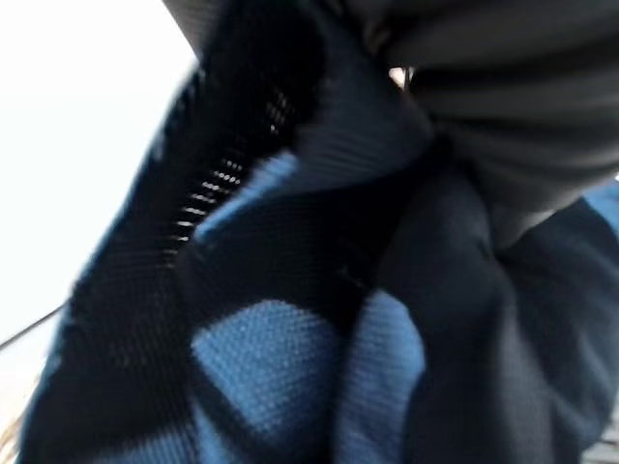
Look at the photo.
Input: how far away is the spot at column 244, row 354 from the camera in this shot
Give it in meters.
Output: 0.082m
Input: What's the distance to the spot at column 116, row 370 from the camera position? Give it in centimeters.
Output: 7.4cm
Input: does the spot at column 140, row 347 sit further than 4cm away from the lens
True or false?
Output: True
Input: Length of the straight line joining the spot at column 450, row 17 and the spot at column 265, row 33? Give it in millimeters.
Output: 44mm
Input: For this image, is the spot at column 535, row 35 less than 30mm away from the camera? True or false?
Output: False
